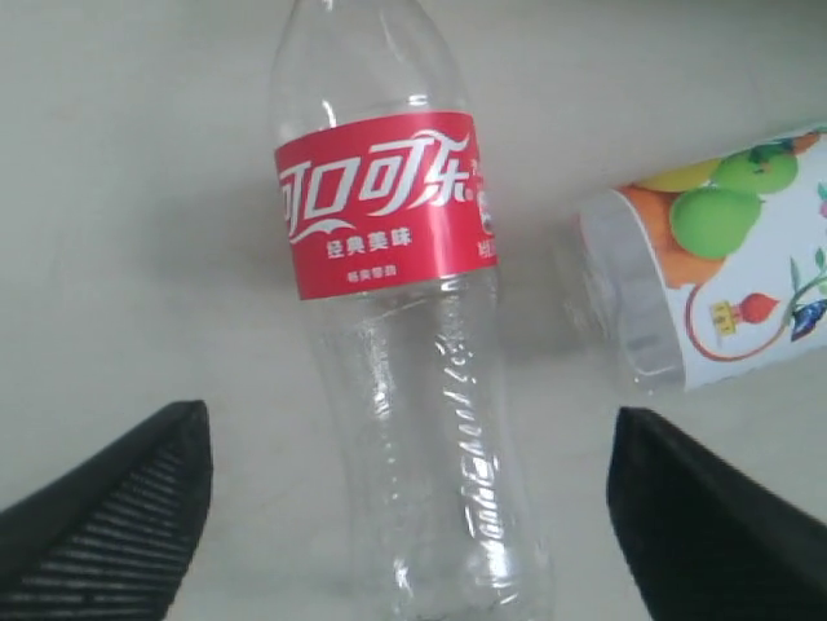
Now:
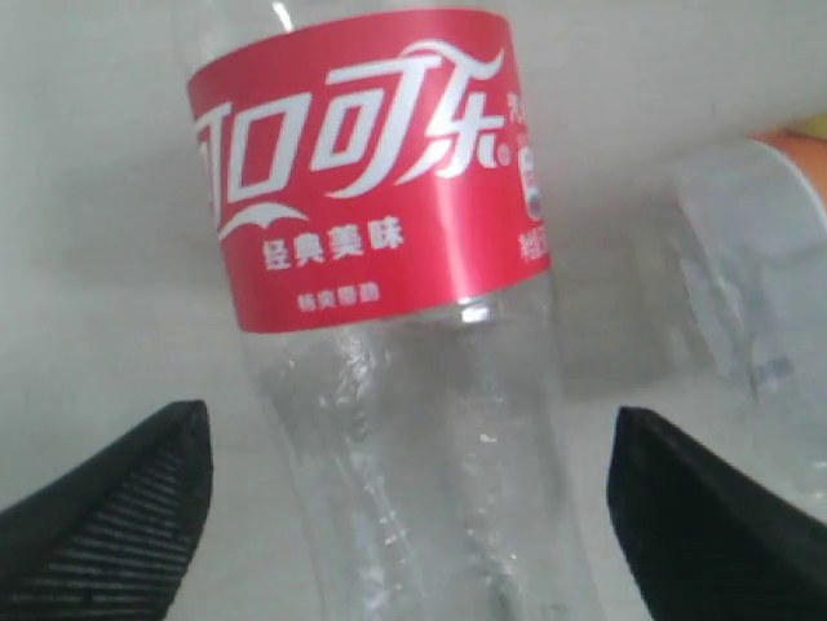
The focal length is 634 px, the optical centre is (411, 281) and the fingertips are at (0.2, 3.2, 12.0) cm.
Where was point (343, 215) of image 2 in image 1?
[376, 226]
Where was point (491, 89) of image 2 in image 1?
[462, 157]
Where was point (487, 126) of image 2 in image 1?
[459, 177]
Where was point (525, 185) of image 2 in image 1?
[481, 213]
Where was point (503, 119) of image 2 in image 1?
[468, 174]
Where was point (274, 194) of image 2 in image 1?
[335, 214]
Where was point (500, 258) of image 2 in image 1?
[466, 254]
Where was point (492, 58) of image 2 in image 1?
[463, 139]
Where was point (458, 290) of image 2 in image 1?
[440, 271]
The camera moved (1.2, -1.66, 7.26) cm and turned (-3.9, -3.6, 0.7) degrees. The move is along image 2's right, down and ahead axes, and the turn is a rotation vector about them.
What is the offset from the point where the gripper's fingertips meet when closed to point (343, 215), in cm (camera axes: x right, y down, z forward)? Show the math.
Same point in image 1: (376, 226)
Lens distortion: small
With the camera's turn undone = (376, 226) rotated by (3.9, 3.6, -0.7) degrees = (415, 182)
Disparity in x = 415 - 343 = 72 px
Pixels from centre = 415 - 411 = 4 px
Depth = (focal length × move right - pixels from centre × move ahead) / disparity = (634 × 1.2 - 4 × 7.26) / 72 = (760.8 - 29.04) / 72 = 731.76 / 72 = 10.2 cm
Right of the camera = (x - centre x) × depth / focal length = (343 - 411) × 10.2 / 634 = -1.1 cm
Down from the camera = (y - centre y) × depth / focal length = (215 - 281) × 10.2 / 634 = -1.1 cm
Offset = (right, down, depth) - fingertips = (-1.1, -1.1, 10.2) - (0.2, 3.2, 12.0) = (-1.3, -4.3, -1.8) cm
Between the fingers? no
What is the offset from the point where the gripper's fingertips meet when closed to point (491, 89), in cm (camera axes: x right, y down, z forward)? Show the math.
Same point in image 1: (462, 157)
Lens distortion: small, but the shift is too small to rely on once the turn is undone
Depth ≈ 10.7 cm
Right of the camera = (x - centre x) × depth / focal length = (491 - 411) × 10.7 / 634 = 1.4 cm
Down from the camera = (y - centre y) × depth / focal length = (89 - 281) × 10.7 / 634 = -3.2 cm
Offset = (right, down, depth) - fingertips = (1.4, -3.2, 10.7) - (0.2, 3.2, 12.0) = (1.2, -6.4, -1.3) cm
Between the fingers? no
